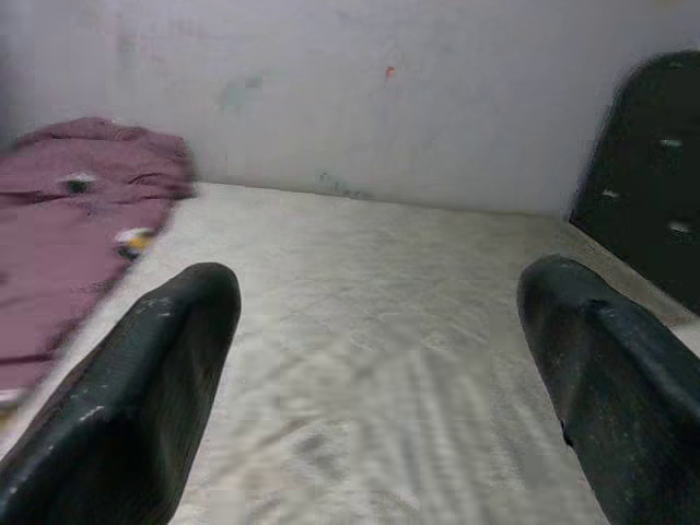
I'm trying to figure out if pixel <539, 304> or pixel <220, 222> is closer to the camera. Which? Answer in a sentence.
That would be pixel <539, 304>.

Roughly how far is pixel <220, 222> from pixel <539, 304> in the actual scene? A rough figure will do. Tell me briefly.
approx 107 cm

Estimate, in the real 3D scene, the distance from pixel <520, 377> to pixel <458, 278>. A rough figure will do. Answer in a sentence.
It's about 32 cm.

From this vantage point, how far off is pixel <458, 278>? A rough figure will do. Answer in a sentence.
It's 102 cm away.

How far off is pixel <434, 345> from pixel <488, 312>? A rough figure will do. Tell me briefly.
Roughly 19 cm.

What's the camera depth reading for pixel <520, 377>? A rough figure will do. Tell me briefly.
Estimated at 74 cm.

